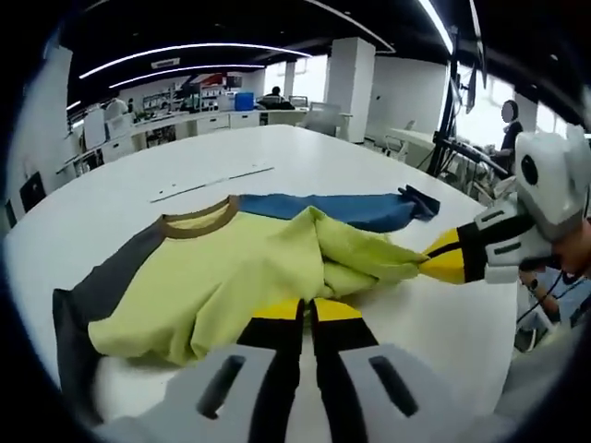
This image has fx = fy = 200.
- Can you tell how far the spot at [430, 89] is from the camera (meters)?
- around 2.931 m
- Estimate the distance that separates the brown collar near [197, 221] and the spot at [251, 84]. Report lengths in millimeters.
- around 7598 mm
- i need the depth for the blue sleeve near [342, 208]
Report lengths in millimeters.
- around 312 mm
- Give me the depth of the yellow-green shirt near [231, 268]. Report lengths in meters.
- around 0.187 m
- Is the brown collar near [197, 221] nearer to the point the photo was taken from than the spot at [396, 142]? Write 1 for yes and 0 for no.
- 1
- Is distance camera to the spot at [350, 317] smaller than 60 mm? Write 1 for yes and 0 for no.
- 0
